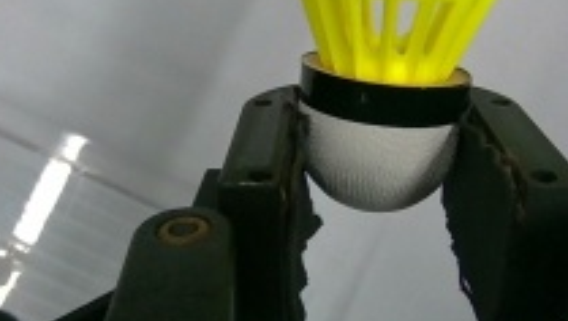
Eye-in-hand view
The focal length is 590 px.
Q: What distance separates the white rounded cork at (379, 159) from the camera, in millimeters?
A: The depth is 90 mm.
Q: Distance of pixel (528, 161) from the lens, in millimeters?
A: Approximately 78 mm.
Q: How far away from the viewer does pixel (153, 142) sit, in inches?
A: It's 11 in away.
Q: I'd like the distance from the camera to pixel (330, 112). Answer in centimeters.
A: Estimated at 9 cm.
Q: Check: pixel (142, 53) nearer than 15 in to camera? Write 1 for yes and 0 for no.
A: 1
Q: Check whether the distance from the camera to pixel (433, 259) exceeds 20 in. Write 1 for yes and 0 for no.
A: 0
